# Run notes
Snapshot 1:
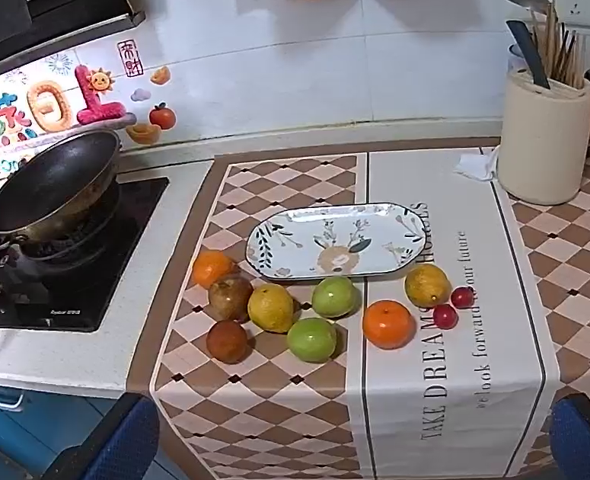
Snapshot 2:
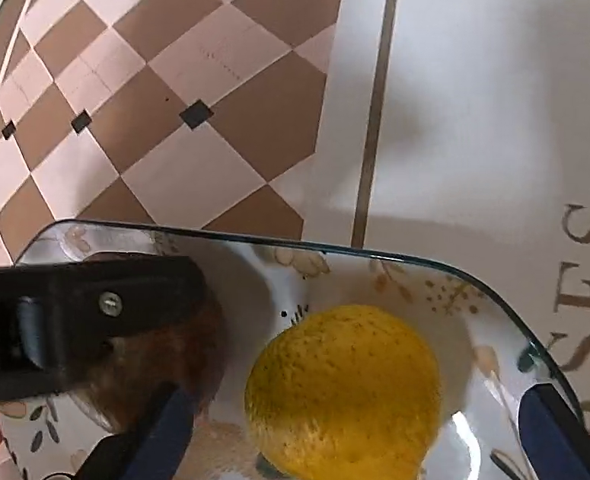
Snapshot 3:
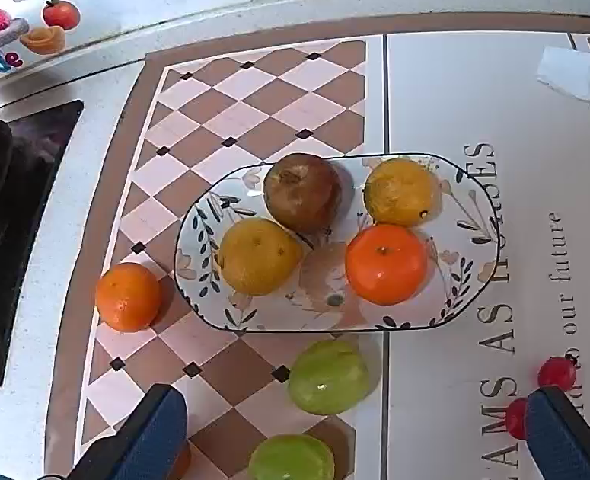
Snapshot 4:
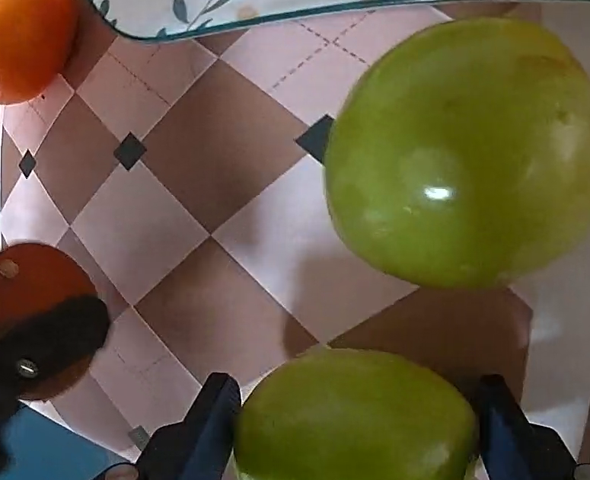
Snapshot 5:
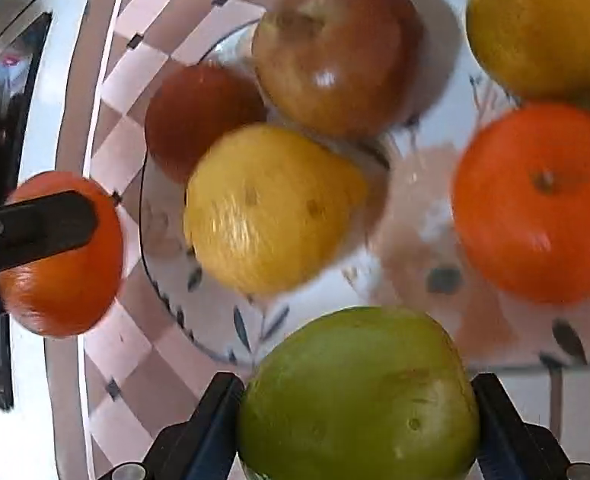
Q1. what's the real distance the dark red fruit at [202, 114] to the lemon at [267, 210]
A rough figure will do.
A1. 61 mm.

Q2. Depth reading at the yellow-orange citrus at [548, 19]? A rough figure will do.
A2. 111 mm.

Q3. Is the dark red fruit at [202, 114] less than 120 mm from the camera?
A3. No.

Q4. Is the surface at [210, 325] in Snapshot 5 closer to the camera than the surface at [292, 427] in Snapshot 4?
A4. No.

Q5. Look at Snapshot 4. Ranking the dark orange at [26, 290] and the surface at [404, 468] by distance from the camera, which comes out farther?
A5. The dark orange at [26, 290].

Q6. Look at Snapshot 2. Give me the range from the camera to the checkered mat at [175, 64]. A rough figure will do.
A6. 220 mm.

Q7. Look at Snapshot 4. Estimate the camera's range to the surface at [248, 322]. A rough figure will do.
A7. 153 mm.

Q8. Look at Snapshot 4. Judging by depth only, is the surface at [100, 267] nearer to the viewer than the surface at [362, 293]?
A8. No.

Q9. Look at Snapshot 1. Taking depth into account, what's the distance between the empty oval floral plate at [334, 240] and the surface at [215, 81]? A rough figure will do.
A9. 428 mm.

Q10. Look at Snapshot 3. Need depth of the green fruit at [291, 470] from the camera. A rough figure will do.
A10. 295 mm.

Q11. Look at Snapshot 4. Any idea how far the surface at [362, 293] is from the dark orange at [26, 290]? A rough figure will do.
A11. 103 mm.

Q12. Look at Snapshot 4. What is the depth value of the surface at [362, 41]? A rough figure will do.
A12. 127 mm.

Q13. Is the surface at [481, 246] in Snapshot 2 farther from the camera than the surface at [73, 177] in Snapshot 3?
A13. No.

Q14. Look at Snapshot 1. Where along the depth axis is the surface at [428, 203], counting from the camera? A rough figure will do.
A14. 785 mm.

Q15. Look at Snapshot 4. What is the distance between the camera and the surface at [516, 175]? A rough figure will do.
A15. 68 mm.

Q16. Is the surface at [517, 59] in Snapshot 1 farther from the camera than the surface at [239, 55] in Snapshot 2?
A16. Yes.

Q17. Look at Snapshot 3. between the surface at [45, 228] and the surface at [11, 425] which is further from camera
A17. The surface at [45, 228].

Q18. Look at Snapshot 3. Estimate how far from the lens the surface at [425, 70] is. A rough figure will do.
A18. 479 mm.

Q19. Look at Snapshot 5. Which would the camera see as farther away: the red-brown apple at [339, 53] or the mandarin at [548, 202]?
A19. The red-brown apple.

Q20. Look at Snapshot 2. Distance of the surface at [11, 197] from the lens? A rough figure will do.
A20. 265 mm.

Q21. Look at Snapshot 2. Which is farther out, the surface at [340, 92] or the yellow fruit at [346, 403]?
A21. The surface at [340, 92].

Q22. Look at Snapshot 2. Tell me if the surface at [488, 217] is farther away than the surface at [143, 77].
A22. No.

